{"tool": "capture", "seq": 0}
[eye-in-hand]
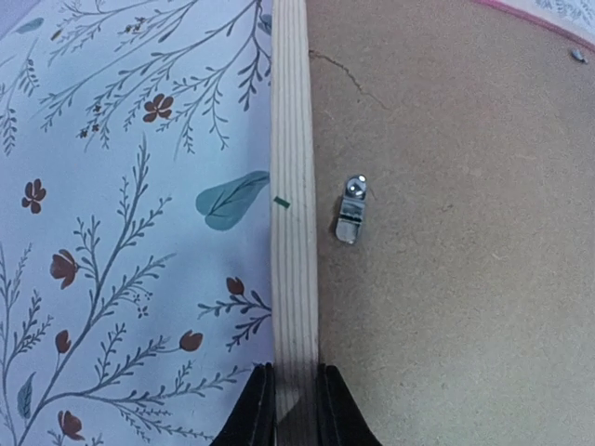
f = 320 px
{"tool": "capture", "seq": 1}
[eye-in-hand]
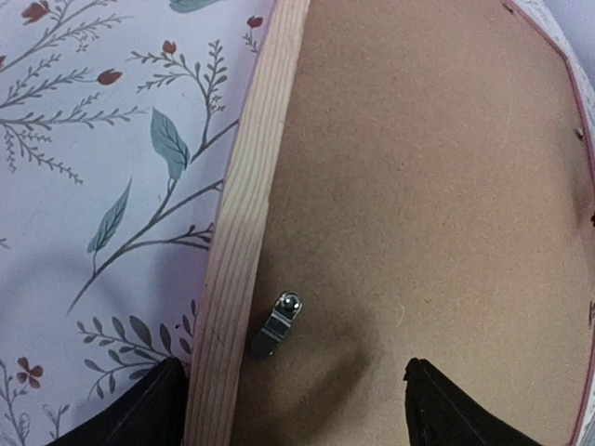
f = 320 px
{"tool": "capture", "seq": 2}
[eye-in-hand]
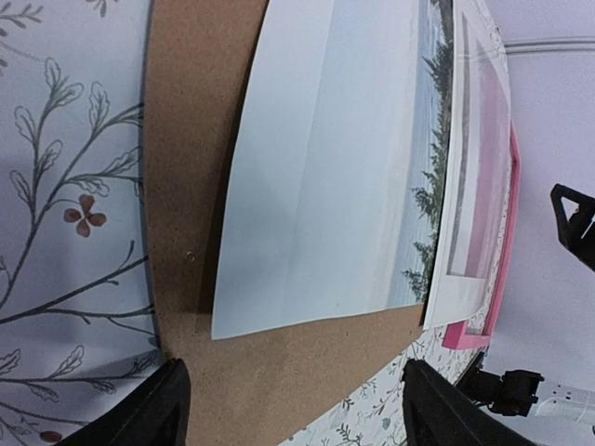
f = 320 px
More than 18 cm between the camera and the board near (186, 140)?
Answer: No.
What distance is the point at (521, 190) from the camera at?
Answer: 63.0 cm.
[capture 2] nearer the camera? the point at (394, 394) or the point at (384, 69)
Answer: The point at (384, 69).
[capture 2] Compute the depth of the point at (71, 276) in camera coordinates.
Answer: 7.7 cm.
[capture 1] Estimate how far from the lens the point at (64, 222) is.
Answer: 9.1 cm.
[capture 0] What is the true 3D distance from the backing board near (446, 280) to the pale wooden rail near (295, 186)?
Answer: 6.7 cm.
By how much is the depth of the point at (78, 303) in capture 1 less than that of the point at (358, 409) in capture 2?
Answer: 11.6 cm.
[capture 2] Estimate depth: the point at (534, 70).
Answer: 58.2 cm.
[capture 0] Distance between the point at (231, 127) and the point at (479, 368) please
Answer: 14.2 cm.
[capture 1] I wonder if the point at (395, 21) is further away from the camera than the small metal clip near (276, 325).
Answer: Yes.
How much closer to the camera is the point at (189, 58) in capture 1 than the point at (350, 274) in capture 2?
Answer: 5.2 cm.
